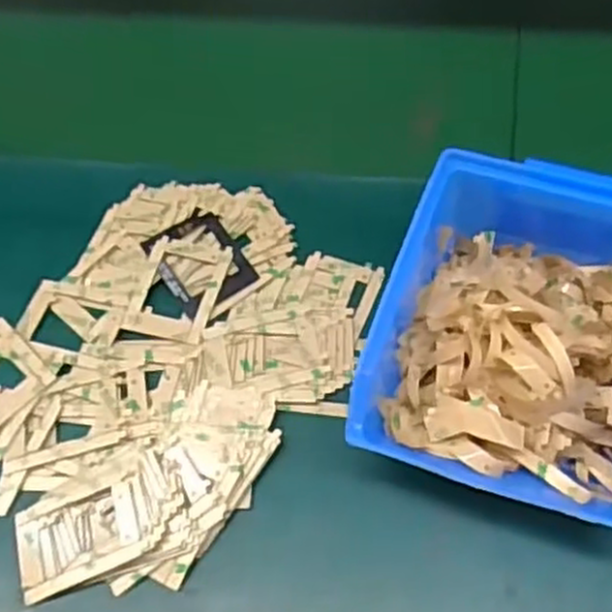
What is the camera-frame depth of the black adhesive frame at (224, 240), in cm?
37.8
